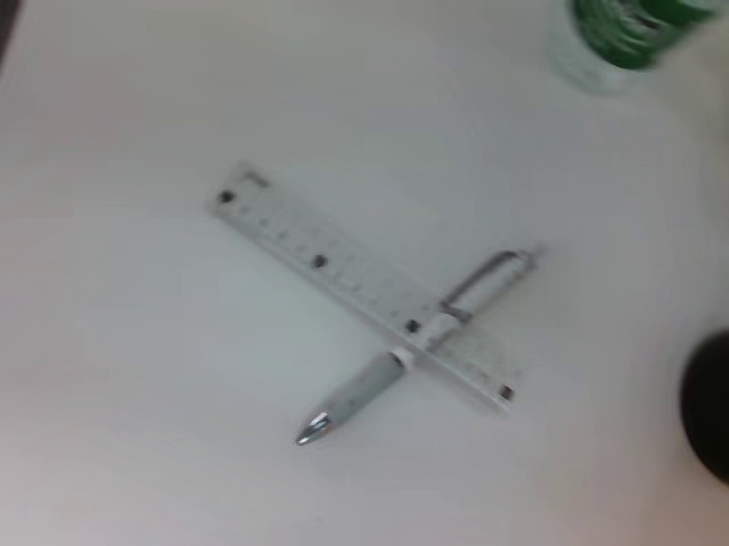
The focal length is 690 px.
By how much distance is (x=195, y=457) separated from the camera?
0.918ft

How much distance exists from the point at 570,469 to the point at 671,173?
0.539ft

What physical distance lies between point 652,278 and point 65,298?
0.273 m

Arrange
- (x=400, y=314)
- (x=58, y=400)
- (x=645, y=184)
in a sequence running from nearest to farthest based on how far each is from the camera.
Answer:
(x=58, y=400) < (x=400, y=314) < (x=645, y=184)

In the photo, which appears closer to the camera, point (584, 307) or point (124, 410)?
point (124, 410)

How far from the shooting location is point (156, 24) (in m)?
0.313

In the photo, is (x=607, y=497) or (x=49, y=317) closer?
(x=49, y=317)

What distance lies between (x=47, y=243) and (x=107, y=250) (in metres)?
0.023

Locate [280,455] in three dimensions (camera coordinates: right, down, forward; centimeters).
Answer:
(-3.8, 7.5, 28.8)

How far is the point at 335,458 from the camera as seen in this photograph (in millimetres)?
293

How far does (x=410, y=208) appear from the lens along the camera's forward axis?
1.065ft

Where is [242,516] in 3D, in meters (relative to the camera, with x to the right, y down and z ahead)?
(-0.052, 0.098, 0.280)

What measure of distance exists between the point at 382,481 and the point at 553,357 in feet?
0.328

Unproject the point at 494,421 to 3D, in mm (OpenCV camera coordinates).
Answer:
(56, 67, 313)

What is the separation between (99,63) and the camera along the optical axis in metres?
0.303

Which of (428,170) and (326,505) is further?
(428,170)

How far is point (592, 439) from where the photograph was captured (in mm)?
324

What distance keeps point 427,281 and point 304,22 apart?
0.450 feet

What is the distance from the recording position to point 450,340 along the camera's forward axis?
1.031 ft

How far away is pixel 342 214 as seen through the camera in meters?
0.316

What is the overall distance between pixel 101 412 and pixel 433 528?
0.477 ft

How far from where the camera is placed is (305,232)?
1.016 ft

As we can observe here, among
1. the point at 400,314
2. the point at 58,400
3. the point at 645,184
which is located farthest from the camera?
the point at 645,184
